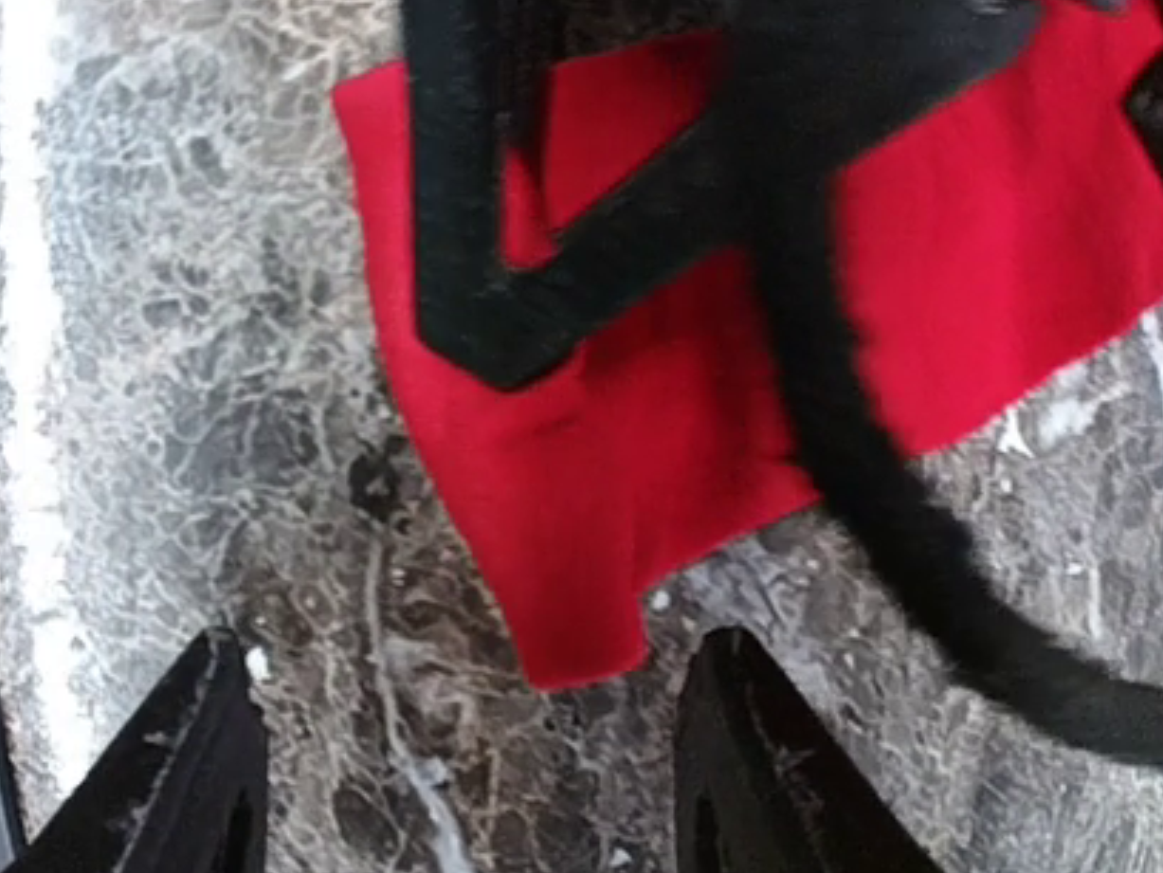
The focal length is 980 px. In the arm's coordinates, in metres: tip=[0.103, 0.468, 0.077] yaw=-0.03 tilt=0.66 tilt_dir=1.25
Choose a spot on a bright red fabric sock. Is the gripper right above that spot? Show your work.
Bright red fabric sock: pixel (1016, 231)
Going straight down, the gripper lands at: (387, 541)
Error right in the image ≈ 0.107 m
Error up in the image ≈ 0.049 m
Image right, in the arm's axes = (cos(yaw), sin(yaw)) = (cos(-0.03), sin(-0.03)) = (1.000, -0.030)
Image up, in the arm's axes = (-sin(yaw), cos(yaw)) = (0.030, 1.000)
Move = error right × image right + error up × image up = 0.107 × (1.000, -0.030) + 0.049 × (0.030, 1.000) = (0.108, 0.046) m
New position = tip + move = (0.103, 0.468) + (0.108, 0.046) = (0.211, 0.514) m
Distance to move = √(0.108² + 0.046²) = 0.117 m
Lined up (within 0.02 m)? 0.117 ≥ 0.02, so no
